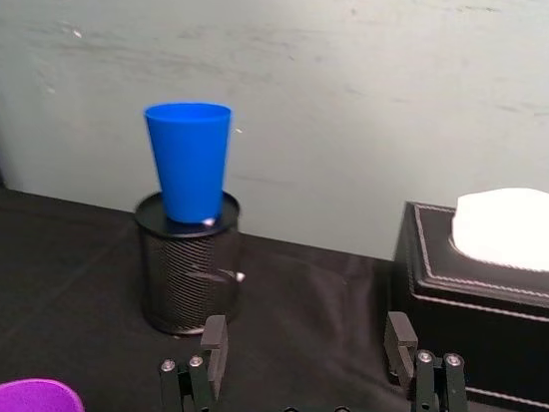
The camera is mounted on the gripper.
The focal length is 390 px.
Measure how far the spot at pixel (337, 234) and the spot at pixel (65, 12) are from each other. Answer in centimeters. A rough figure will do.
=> around 65 cm
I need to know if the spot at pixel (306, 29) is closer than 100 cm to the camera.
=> yes
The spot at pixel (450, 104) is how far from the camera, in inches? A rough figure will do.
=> around 23 in
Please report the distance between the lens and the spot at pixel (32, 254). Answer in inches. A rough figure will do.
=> around 16 in
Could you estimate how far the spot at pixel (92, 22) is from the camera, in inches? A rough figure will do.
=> around 27 in
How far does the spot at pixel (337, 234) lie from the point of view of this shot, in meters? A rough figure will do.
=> around 0.75 m
